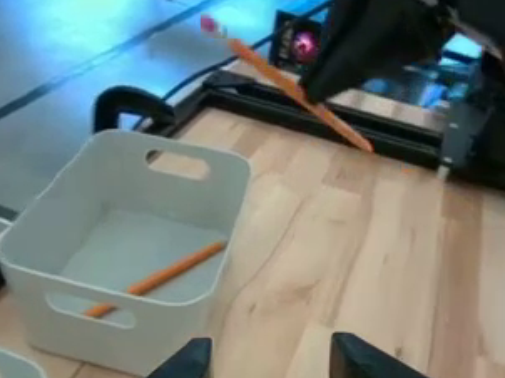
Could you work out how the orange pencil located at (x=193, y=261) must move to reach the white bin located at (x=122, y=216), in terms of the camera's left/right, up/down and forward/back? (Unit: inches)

left by 2.7, up by 1.7, forward by 1.8

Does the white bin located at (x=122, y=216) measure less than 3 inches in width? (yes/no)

no

